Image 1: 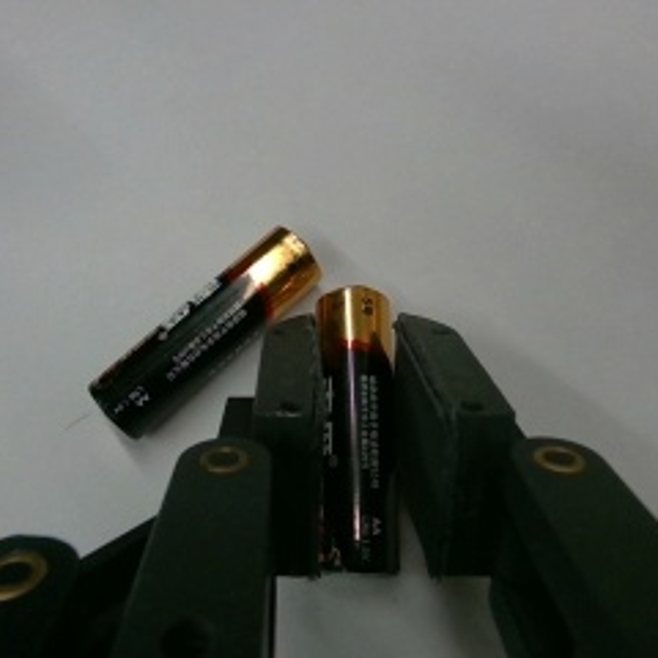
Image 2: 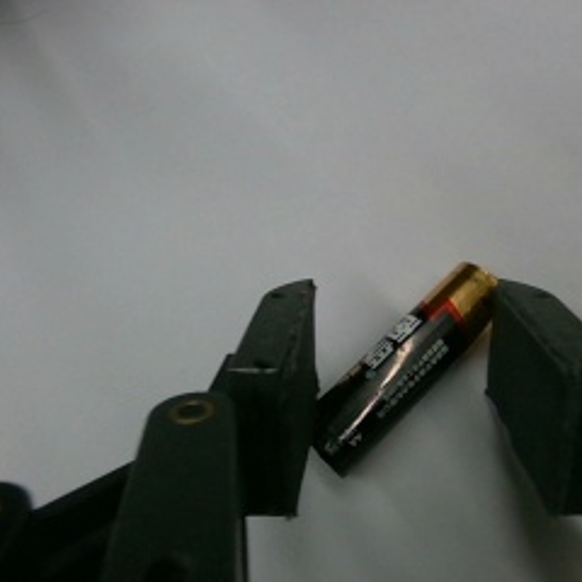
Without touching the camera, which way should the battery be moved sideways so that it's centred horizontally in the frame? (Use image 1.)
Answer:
right
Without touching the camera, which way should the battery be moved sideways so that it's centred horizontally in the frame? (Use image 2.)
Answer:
left
